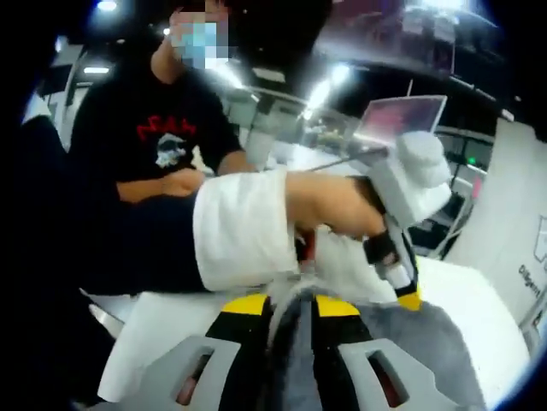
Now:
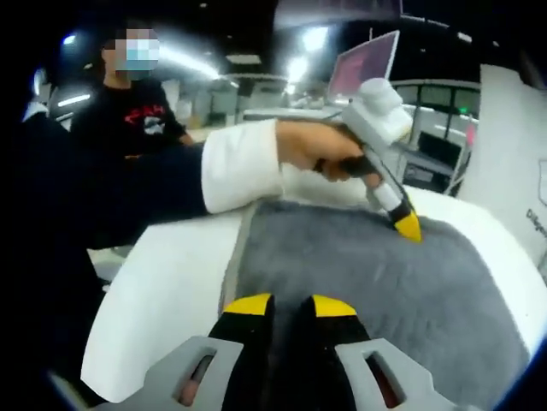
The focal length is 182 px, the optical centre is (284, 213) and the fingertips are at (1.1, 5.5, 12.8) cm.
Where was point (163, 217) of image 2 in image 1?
[159, 284]
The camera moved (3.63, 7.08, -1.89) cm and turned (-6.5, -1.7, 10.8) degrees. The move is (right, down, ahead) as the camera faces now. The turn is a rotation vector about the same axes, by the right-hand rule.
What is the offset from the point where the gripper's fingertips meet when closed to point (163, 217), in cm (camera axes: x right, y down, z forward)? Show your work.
Same point in image 1: (159, 284)
Lens distortion: too large to triangulate
Estimated depth ~ 18.1 cm
Right of the camera ~ -14.3 cm
Down from the camera ~ 0.4 cm
Offset = (right, down, depth) - fingertips = (-14.3, 0.4, 18.1) - (1.1, 5.5, 12.8) = (-15.4, -5.1, 5.3) cm
Is that point where the fingertips would close? no
